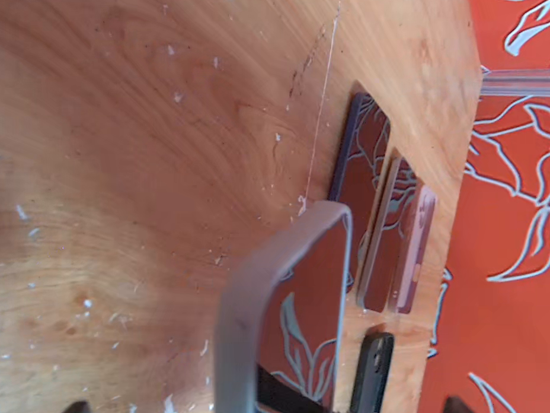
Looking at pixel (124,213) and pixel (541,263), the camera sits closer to pixel (124,213).
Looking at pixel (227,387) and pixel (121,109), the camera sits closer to pixel (227,387).
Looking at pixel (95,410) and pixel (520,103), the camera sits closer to pixel (95,410).
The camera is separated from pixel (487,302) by 75.5 cm.
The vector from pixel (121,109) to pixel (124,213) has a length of 3.8 cm.
